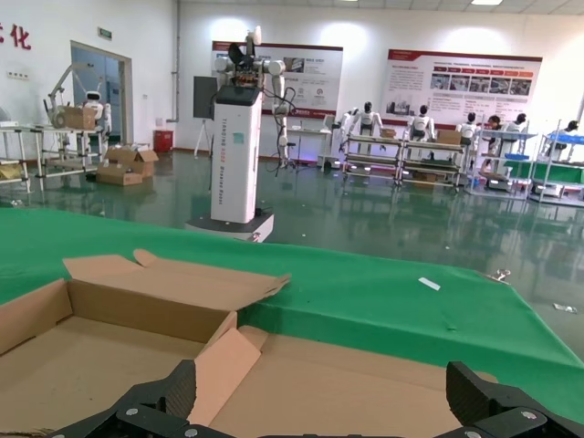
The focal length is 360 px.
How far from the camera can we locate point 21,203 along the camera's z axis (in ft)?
11.768

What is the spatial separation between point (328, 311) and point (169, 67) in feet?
23.946

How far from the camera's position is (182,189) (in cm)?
456.1

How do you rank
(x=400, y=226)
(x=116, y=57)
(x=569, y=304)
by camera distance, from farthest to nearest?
(x=116, y=57), (x=400, y=226), (x=569, y=304)

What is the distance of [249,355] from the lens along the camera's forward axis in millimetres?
408

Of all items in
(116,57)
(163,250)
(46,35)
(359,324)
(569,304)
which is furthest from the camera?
(116,57)

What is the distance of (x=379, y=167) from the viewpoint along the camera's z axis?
20.320 feet

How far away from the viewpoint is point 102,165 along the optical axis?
15.772ft

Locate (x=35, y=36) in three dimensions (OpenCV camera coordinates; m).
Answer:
(-3.288, -2.352, 4.491)

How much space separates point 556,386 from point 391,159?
592.5 centimetres

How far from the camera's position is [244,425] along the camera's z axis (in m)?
0.306

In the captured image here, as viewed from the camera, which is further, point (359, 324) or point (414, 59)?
point (414, 59)

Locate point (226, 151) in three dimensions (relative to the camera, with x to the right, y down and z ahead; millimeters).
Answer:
(-468, -482, 2493)

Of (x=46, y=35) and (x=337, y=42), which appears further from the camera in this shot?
(x=337, y=42)

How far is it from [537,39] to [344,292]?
7.191 meters

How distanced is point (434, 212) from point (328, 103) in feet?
9.684

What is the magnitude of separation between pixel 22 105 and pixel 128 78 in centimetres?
186.1

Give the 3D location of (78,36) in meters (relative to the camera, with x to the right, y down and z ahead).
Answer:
(-3.059, -2.610, 5.005)

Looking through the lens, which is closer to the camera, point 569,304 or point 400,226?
point 569,304

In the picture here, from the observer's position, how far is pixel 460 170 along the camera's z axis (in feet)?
19.543

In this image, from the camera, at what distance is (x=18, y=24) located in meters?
4.295

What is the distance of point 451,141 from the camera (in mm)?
6034

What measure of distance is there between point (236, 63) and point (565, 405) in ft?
8.307
